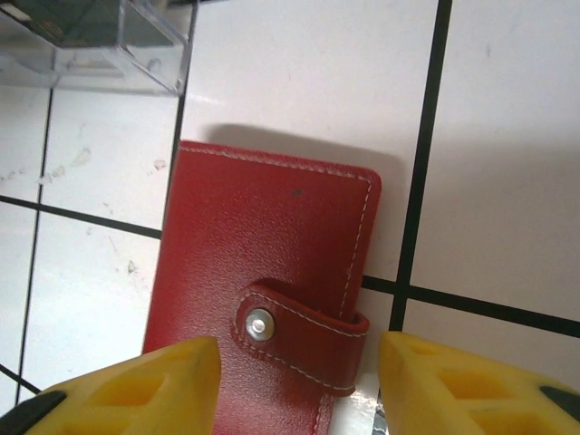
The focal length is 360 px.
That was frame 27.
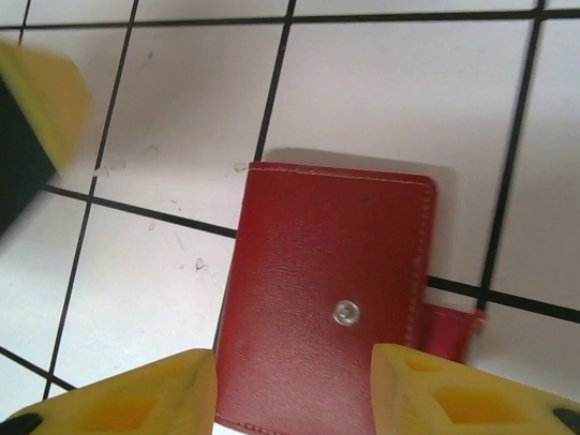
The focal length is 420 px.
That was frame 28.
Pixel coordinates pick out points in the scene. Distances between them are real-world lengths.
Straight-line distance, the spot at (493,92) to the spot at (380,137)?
The distance of the spot at (493,92) from the spot at (380,137) is about 4 cm.
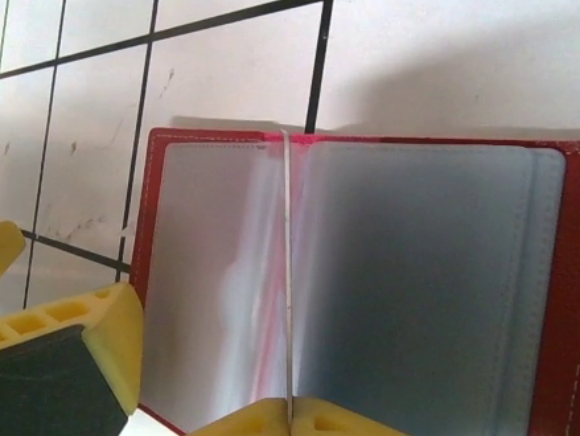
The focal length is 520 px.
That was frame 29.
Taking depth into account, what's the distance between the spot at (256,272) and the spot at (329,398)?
The spot at (329,398) lies at a distance from the spot at (256,272) of about 5 cm.
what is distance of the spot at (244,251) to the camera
In this image, the depth of the spot at (244,251) is roughly 17 cm.
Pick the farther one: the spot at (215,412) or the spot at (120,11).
Of the spot at (215,412) and the spot at (120,11), the camera is farther from the spot at (120,11).
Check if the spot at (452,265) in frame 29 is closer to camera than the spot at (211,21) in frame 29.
Yes.
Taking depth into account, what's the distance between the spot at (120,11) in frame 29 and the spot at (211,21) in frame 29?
Between the spot at (120,11) in frame 29 and the spot at (211,21) in frame 29, the distance is 7 cm.
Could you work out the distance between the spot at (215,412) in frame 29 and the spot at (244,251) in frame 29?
The actual distance between the spot at (215,412) in frame 29 and the spot at (244,251) in frame 29 is close to 5 cm.
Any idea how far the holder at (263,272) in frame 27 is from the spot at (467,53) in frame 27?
The segment joining the holder at (263,272) in frame 27 and the spot at (467,53) in frame 27 has a length of 9 cm.
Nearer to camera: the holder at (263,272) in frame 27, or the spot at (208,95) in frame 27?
When the holder at (263,272) in frame 27 and the spot at (208,95) in frame 27 are compared by distance to the camera, the closer is the holder at (263,272) in frame 27.
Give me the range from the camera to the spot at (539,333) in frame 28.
Measured from the camera, the spot at (539,333) in frame 28 is 14 cm away.
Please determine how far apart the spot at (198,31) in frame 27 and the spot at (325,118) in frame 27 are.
The segment joining the spot at (198,31) in frame 27 and the spot at (325,118) in frame 27 has a length of 7 cm.
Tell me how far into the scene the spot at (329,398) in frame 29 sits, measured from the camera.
The scene depth at the spot at (329,398) in frame 29 is 14 cm.
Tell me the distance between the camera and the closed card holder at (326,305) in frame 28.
The closed card holder at (326,305) in frame 28 has a depth from the camera of 15 cm.
